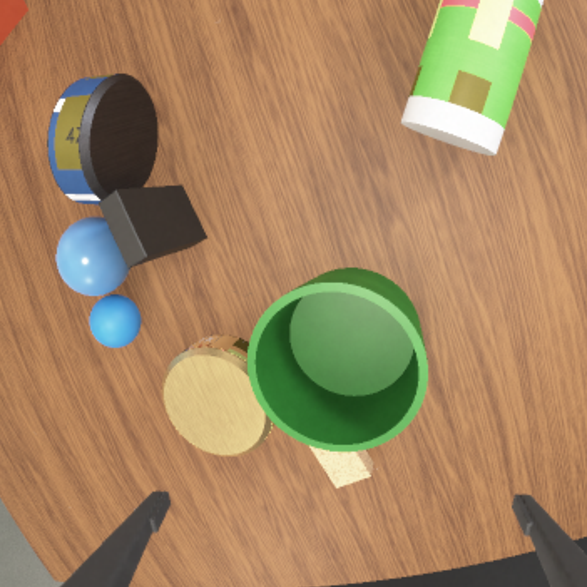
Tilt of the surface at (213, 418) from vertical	90°
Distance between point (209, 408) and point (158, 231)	13cm
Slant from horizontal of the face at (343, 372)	0°
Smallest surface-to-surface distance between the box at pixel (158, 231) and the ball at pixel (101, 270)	3cm
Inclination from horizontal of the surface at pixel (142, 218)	90°
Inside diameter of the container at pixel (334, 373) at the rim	9cm
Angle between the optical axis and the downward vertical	20°
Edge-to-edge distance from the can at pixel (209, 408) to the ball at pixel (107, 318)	4cm
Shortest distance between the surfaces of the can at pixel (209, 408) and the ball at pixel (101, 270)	7cm
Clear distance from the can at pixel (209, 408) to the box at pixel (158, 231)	6cm
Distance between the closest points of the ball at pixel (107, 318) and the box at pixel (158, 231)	6cm
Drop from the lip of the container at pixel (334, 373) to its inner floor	6cm
